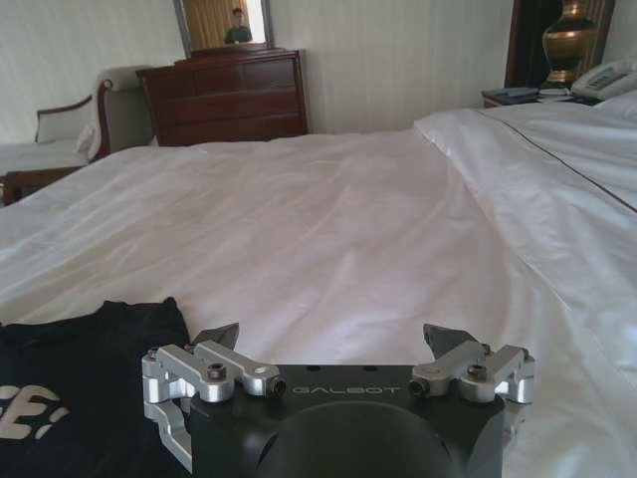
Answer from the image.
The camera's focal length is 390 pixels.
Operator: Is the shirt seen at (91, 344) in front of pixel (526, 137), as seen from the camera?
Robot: Yes
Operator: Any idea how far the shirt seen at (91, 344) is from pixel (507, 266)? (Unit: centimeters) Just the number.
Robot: 55.4
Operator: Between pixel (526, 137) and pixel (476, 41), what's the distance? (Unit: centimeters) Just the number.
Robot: 258.0
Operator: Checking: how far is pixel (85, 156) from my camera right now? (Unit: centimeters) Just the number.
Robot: 278.0
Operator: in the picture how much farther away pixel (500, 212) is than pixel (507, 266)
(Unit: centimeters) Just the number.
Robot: 12.6
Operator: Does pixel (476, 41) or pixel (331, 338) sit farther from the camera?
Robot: pixel (476, 41)
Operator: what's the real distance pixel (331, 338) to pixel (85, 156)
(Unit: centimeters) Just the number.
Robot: 295.5
